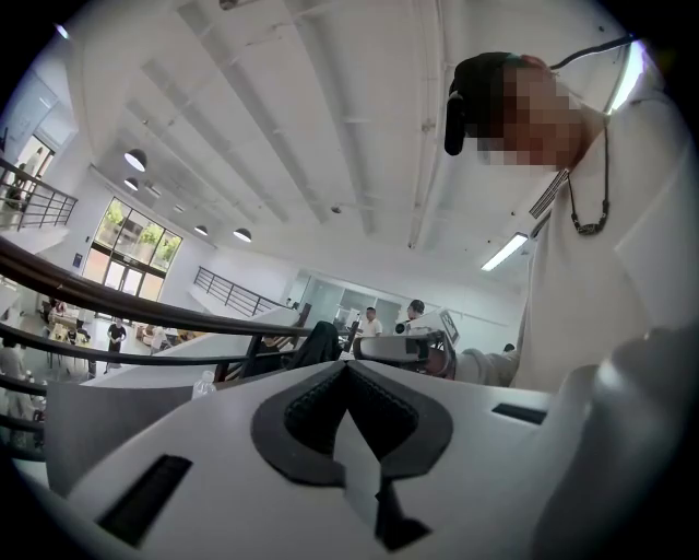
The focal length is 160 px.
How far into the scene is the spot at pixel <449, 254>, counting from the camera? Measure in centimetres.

Depth: 358.0 cm.

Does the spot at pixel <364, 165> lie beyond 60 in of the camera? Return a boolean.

True

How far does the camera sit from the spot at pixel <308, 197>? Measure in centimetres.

Around 367.4 cm.

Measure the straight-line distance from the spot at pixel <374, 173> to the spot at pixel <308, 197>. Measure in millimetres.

The distance is about 1792 mm.

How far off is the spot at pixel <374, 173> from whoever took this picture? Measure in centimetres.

Maybe 254.4 cm.

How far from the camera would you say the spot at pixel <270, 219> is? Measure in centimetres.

The camera is 489.3 cm from the spot at pixel <270, 219>.

